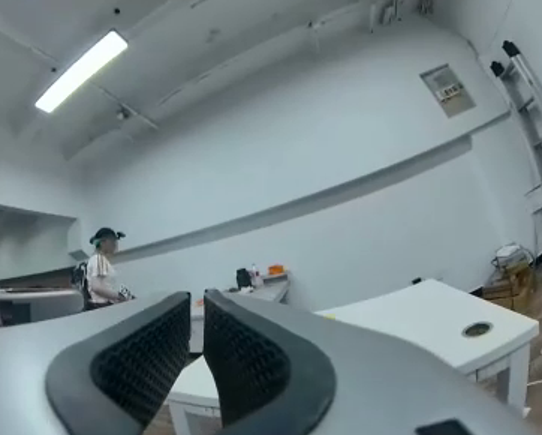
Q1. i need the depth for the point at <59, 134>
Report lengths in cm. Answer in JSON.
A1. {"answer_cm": 218.7}

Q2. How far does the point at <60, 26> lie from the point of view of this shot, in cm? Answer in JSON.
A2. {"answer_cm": 101.4}

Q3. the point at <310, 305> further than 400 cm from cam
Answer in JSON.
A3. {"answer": false}

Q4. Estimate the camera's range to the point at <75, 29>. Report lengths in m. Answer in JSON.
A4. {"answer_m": 1.135}

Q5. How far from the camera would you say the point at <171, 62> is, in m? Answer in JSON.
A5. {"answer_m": 2.021}

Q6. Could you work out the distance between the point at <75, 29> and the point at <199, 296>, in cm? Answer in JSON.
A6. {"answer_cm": 318.2}

